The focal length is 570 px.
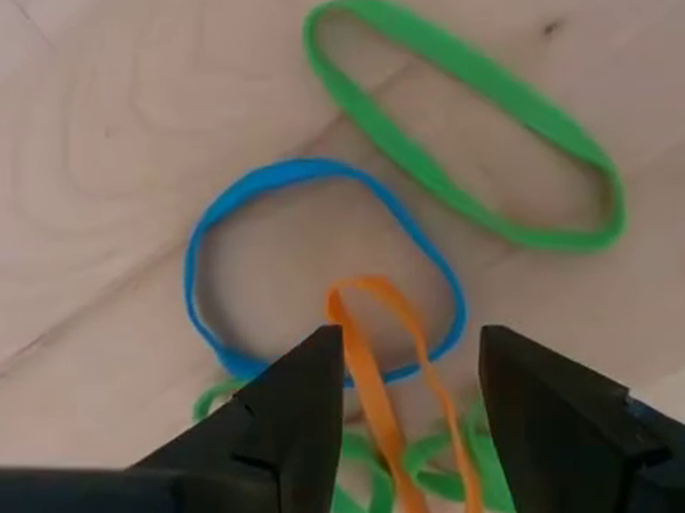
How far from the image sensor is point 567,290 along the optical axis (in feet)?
0.417

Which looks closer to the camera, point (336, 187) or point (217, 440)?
point (217, 440)

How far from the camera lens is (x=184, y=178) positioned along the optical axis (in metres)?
0.126

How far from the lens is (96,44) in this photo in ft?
0.391

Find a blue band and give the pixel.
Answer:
(304, 164)

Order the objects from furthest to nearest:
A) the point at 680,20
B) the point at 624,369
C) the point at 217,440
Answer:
the point at 624,369 → the point at 680,20 → the point at 217,440

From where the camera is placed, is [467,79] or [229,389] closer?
[467,79]

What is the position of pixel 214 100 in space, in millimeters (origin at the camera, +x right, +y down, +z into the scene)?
(-27, -33, 121)

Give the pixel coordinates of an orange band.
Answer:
(371, 285)

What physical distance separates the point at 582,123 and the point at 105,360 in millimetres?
122

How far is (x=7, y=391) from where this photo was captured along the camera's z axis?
0.470 ft

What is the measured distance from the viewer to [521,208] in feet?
0.403

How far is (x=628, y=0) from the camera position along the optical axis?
11.0 centimetres

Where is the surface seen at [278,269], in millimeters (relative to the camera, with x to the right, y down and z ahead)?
(-14, 3, 130)

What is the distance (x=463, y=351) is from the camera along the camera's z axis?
0.133m

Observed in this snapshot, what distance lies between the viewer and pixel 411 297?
13.0 centimetres

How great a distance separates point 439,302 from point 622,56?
2.53 inches

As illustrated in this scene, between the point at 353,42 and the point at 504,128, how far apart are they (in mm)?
36
